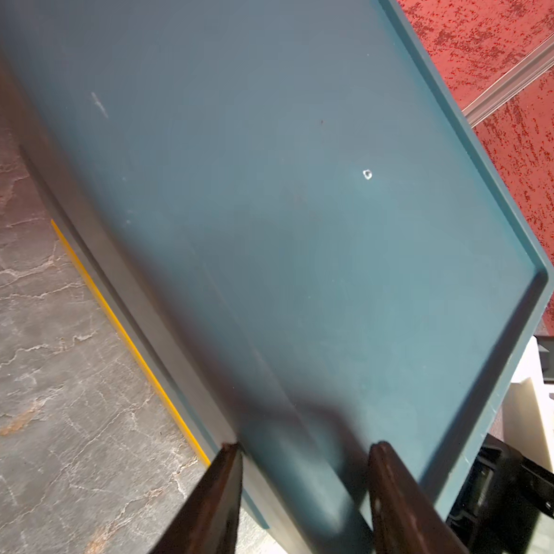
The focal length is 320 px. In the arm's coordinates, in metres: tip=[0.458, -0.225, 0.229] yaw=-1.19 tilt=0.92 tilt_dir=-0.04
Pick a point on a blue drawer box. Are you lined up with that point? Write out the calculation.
Blue drawer box: pixel (297, 219)
Going straight down, the gripper lands at: (306, 458)
Gap right in the picture ≈ -0.007 m
Gap up in the picture ≈ 0.071 m
Picture right, in the arm's axes = (cos(yaw), sin(yaw)) = (cos(-1.19), sin(-1.19)) = (0.372, -0.928)
Picture up, in the arm's axes = (-sin(yaw), cos(yaw)) = (0.928, 0.372)
Move = gap right × picture right + gap up × picture up = -0.007 × (0.372, -0.928) + 0.071 × (0.928, 0.372) = (0.063, 0.033) m
New position = tip + move = (0.458, -0.225) + (0.063, 0.033) = (0.521, -0.192) m
Distance to move = √(0.063² + 0.033²) = 0.071 m
Lined up (within 0.02 m)? 0.071 ≥ 0.02, so no
